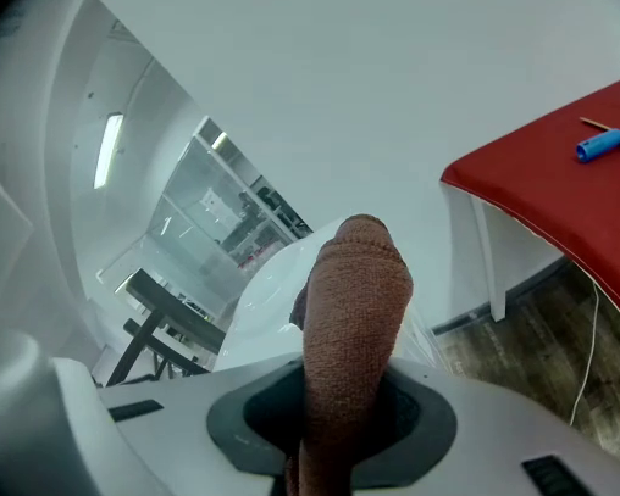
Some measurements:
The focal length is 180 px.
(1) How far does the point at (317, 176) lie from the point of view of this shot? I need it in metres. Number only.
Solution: 0.45
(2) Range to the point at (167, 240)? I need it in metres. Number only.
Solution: 3.33
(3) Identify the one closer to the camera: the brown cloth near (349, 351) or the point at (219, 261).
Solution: brown cloth near (349, 351)
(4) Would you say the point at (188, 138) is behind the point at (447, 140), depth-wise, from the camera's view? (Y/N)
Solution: Y.
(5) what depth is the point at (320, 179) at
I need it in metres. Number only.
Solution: 0.46
